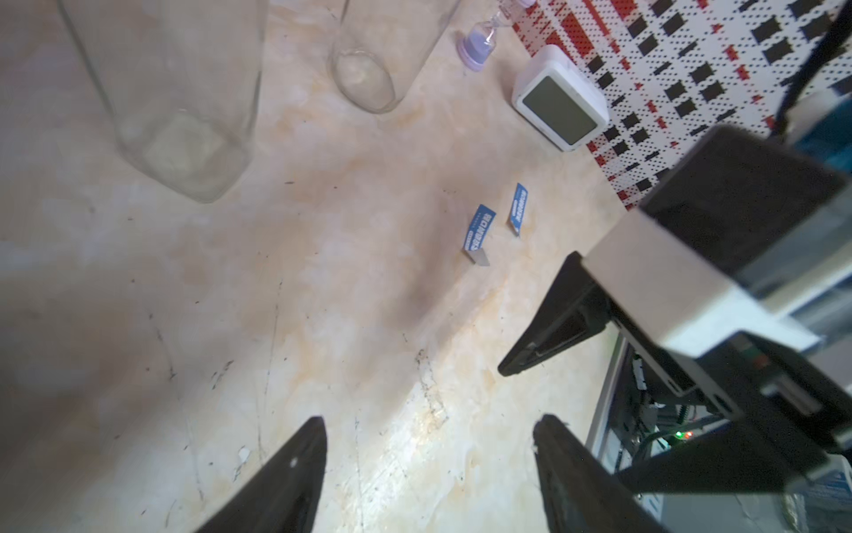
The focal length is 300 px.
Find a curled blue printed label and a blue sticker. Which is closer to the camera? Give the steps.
Curled blue printed label: at (519, 204), depth ≈ 37.9 cm
Blue sticker: at (480, 223), depth ≈ 32.4 cm
Compare the depths: 32.4 < 37.9
Answer: blue sticker
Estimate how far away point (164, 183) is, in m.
0.187
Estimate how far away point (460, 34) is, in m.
0.422
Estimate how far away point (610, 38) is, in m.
0.484
